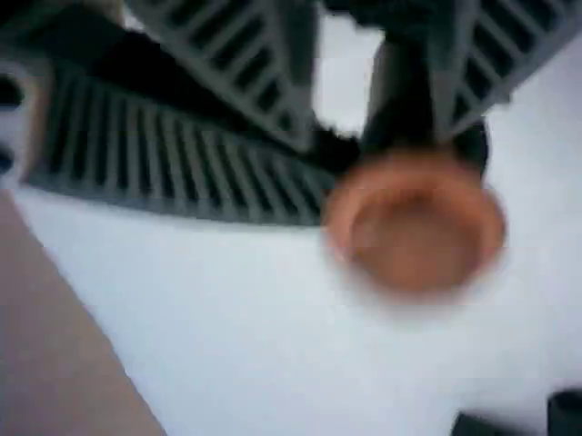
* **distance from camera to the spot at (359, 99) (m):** 0.354
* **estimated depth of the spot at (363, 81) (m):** 0.361
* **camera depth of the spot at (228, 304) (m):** 0.274
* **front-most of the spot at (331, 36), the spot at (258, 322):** spot at (258, 322)
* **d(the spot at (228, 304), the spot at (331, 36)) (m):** 0.246
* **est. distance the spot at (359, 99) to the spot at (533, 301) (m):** 0.220
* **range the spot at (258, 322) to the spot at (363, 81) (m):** 0.224
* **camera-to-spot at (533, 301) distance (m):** 0.341
